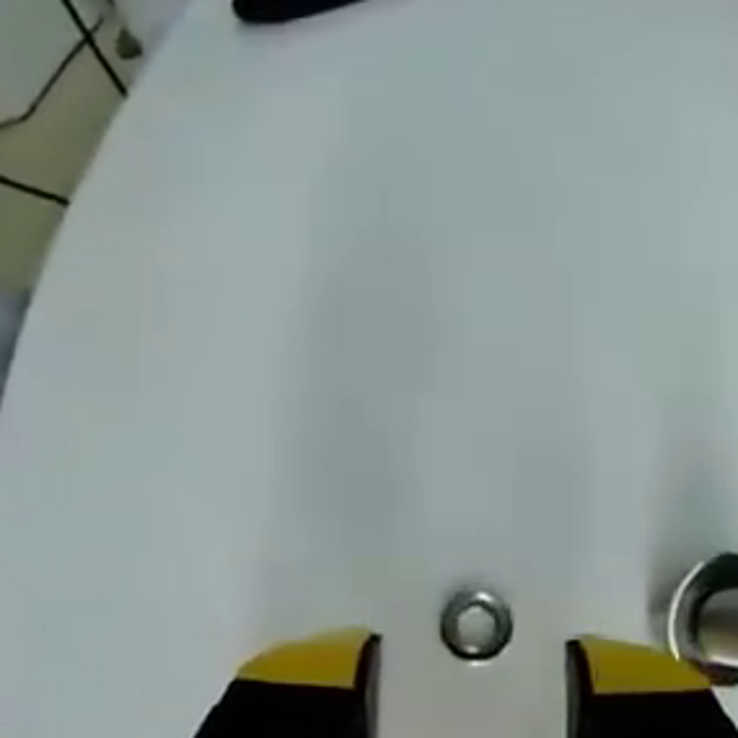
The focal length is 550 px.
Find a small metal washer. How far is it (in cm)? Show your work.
Position in the image: (477, 648)
Edge pixels: (441, 626), (514, 626)
Span in the image = 514 - 441 = 73 px
Real span: about 1.9 cm
Distance from the camera = focal length * real span / span in the image = 550 * 1.9 / 73 = 14.3 cm
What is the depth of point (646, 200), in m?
0.181
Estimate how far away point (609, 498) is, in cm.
14.6
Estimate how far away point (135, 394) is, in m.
0.163
